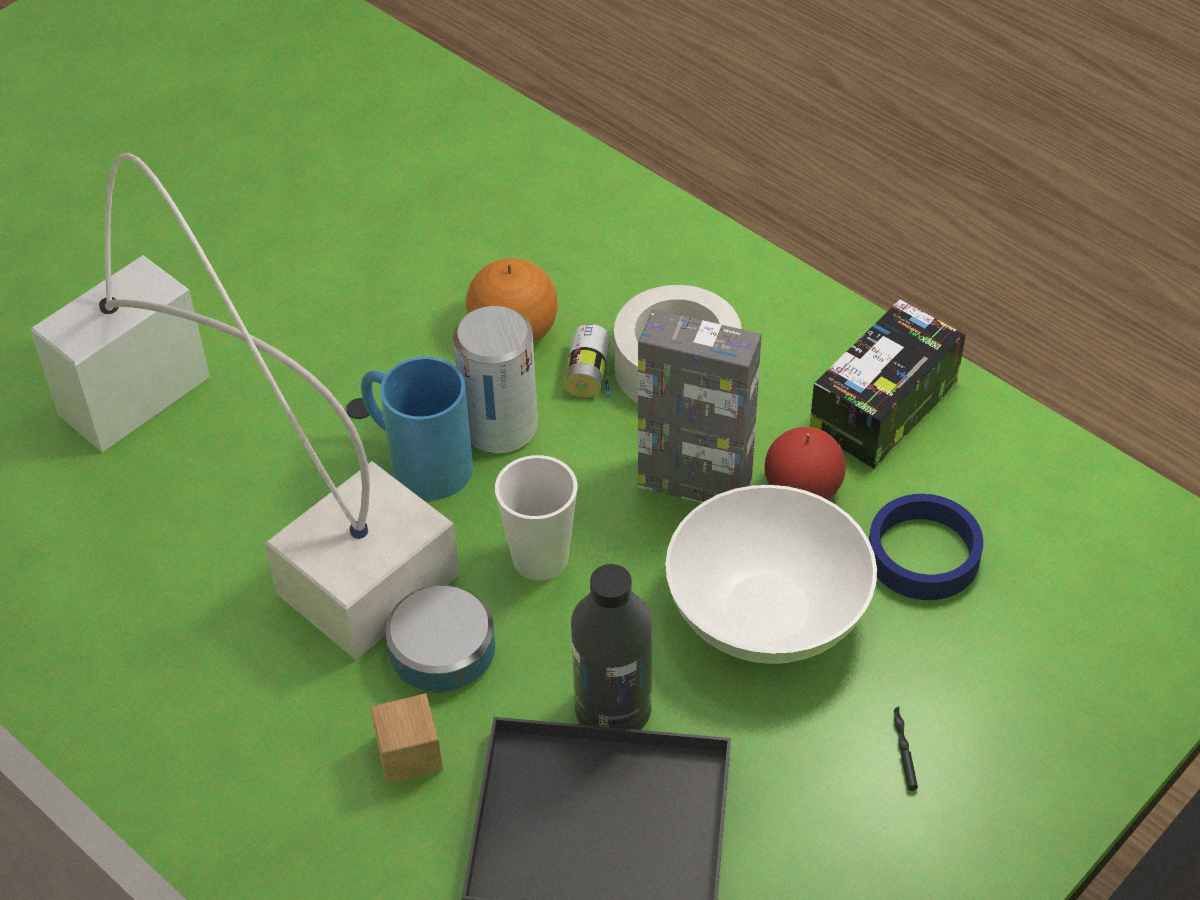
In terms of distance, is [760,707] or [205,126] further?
[205,126]

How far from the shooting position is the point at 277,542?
158.2 cm

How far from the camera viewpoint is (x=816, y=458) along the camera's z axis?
1646 mm

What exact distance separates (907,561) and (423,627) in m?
0.40

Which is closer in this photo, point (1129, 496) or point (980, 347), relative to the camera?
point (1129, 496)

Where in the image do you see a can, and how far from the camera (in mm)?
[497,377], 1654 mm

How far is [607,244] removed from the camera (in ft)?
6.23

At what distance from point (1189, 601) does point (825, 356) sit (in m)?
0.39

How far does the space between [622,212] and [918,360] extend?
0.36 meters

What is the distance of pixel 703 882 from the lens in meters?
1.46

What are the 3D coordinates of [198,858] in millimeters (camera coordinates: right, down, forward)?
(-297, 302, 1482)

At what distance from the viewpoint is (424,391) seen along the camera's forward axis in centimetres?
169.4

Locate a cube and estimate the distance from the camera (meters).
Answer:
(406, 738), 1.496 meters

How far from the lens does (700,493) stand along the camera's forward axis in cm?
168.4

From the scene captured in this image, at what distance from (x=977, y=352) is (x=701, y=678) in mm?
1251

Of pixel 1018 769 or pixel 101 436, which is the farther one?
pixel 101 436

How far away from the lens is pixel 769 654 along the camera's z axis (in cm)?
152.4

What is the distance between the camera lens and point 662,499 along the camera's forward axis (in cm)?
169.7

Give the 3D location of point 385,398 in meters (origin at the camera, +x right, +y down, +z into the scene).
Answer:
(-0.175, -0.042, 1.636)
